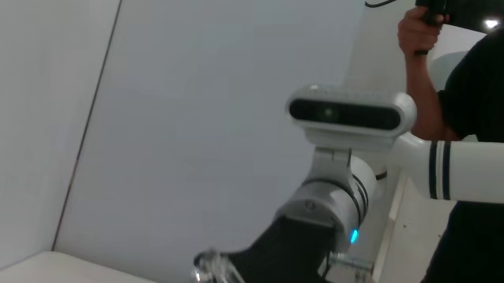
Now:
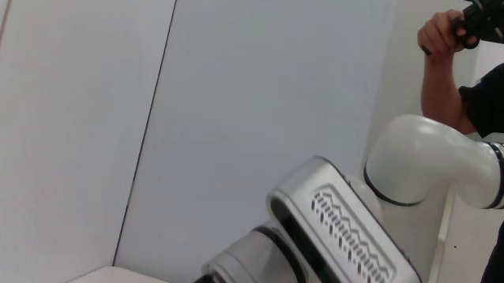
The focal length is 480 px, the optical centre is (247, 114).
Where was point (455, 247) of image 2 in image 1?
[404, 226]
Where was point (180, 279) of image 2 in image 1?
[127, 266]
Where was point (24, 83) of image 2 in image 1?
out of view
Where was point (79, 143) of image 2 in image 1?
[12, 117]
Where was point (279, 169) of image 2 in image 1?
[239, 151]
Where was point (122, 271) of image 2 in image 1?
[65, 258]
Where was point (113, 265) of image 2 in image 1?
[53, 249]
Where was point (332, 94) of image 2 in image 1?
[298, 73]
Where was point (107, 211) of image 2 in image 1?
[45, 192]
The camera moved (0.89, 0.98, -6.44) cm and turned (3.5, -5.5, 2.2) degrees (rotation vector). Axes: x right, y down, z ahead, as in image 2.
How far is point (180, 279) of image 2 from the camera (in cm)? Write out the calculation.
In image 1: (127, 266)
Lens distortion: small
Corrected for the turn = (127, 266) rotated by (-3.5, 5.5, -2.2) degrees = (179, 299)
Disparity in y = 299 - 279 = 20 px
Pixels from centre = 299 - 114 = 185 px
Depth = (focal length · move down - pixels from centre · move ahead) / disparity = (480 · 0.98 - 185 · (-6.44)) / 20 = (470.4 - (-1191.4)) / 20 = 1661.8 / 20 = 83.1 cm
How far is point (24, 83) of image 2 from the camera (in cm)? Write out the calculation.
In image 1: out of view, so can't triangulate
Depth by eye ≈ 54.6 cm
